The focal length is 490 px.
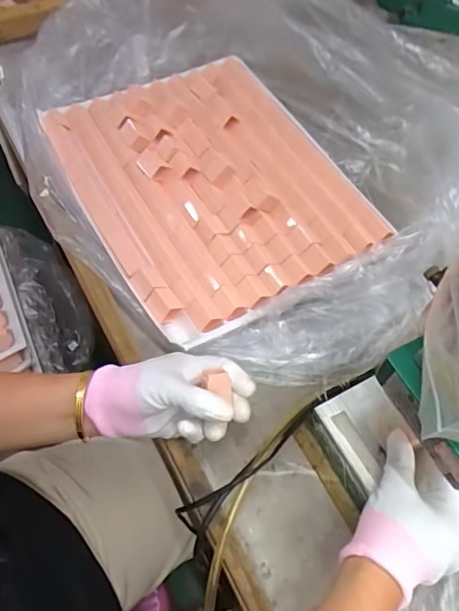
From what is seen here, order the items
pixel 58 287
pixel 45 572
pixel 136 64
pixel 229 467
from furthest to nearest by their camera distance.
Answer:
1. pixel 58 287
2. pixel 136 64
3. pixel 229 467
4. pixel 45 572

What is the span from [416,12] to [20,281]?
32.67 inches

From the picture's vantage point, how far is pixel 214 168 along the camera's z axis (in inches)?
23.16

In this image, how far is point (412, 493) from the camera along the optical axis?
0.385 metres

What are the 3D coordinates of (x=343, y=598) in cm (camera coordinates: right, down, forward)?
(8.0, 20.5, 34.3)

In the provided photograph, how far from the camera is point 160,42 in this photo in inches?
27.58

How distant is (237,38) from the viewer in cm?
76.2

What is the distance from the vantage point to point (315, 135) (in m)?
0.740

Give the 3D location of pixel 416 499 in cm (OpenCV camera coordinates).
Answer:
(14.6, 15.1, 38.2)

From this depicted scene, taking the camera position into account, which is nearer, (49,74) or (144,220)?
(144,220)

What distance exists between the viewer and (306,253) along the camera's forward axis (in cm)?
54.9

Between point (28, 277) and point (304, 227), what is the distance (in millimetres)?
468

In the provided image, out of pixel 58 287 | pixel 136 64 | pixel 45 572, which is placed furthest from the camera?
pixel 58 287

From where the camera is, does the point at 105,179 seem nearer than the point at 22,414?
No

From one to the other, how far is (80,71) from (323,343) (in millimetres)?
483

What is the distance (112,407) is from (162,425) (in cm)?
5.0

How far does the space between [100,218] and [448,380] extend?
41.9cm

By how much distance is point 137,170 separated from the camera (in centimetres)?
59.8

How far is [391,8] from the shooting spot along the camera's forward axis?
890mm

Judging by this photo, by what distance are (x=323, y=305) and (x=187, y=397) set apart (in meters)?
0.205

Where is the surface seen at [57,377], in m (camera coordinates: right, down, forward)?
(-0.148, 0.062, 0.423)

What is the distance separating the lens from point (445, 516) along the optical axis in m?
0.377

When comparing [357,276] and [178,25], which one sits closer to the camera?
[357,276]
